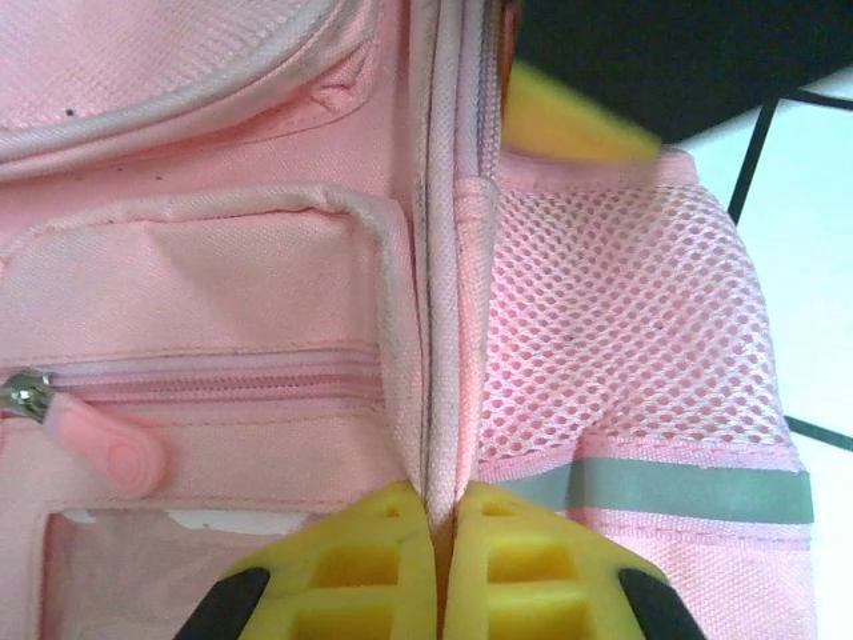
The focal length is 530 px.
<question>Does the grey strip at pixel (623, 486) lie within pixel columns width / 2 to width?</question>
<answer>yes</answer>
<question>Which side of the image, right or left, is farther from the grey strip?</question>
<answer>left</answer>
<question>If the bag at pixel (291, 294) swapped spots with whatever lies at the centre of the frame, would the centre item head left or right?</question>
<answer>left</answer>
